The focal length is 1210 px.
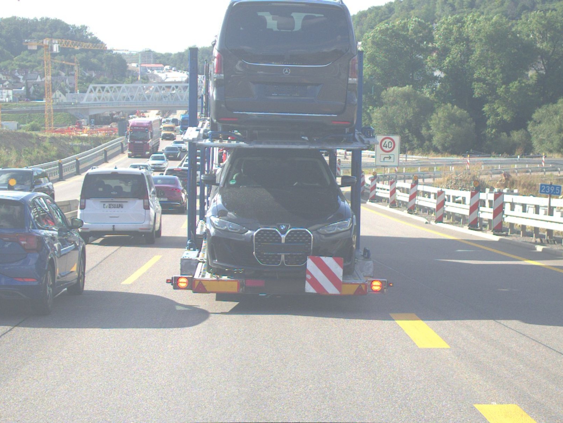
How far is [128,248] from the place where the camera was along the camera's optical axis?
26753mm

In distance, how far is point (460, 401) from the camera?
8.74 metres

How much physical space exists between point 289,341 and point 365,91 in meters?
3.90

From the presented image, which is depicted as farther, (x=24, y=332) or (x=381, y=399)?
(x=24, y=332)

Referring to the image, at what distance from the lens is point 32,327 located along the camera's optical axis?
42.4ft

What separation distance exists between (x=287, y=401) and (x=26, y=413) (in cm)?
183

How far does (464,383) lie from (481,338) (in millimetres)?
2875

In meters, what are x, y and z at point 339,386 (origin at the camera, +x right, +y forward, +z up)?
(0.44, 9.27, -1.34)

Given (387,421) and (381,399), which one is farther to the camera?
(381,399)

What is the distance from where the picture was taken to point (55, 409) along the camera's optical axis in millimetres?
8221

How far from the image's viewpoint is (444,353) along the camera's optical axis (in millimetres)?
11076

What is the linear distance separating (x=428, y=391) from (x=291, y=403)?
1.12 metres

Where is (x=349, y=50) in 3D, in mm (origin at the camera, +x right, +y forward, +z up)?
(806, 14357, 1899)

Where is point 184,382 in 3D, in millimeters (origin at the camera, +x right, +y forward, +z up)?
(-759, 9426, -1330)

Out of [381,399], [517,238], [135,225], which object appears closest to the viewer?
[381,399]

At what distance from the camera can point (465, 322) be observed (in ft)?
44.9

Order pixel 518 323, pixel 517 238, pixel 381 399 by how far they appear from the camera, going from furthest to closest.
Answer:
pixel 517 238
pixel 518 323
pixel 381 399

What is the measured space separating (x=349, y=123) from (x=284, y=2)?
1642mm

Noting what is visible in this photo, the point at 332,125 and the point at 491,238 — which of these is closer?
the point at 332,125

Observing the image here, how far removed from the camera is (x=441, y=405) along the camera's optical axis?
27.8 ft

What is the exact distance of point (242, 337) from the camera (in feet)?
39.7

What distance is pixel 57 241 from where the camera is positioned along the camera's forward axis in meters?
13.8

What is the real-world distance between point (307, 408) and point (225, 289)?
579 cm
